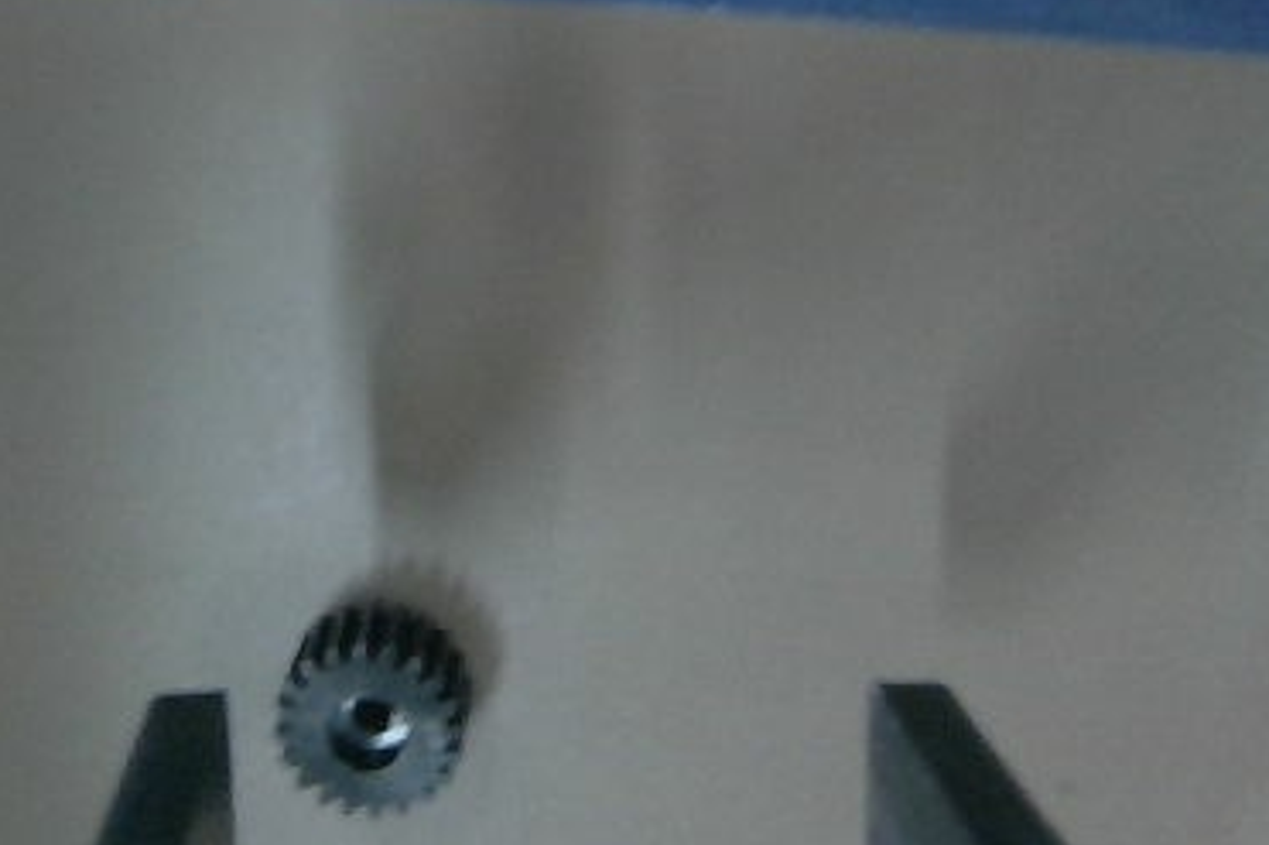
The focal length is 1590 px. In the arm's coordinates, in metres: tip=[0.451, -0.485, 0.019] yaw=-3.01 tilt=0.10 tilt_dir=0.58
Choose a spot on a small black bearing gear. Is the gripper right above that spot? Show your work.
Small black bearing gear: at (377, 696)
Going straight down, the gripper lands at: (549, 652)
Offset right in the picture ≈ -0.019 m
Offset up in the picture ≈ -0.002 m
Picture right, in the arm's axes = (cos(yaw), sin(yaw)) = (cos(-3.01), sin(-3.01)) = (-0.991, -0.131)
Picture up, in the arm's axes = (-sin(yaw), cos(yaw)) = (0.131, -0.991)
Move = offset right × picture right + offset up × picture up = -0.019 × (-0.991, -0.131) + (-0.002) × (0.131, -0.991) = (0.019, 0.004) m
New position = tip + move = (0.451, -0.485) + (0.019, 0.004) = (0.470, -0.481) m
Length of the move = √(0.019² + 0.004²) = 0.019 m
Lined up (within 0.02 m)? 0.019 < 0.02, so yes
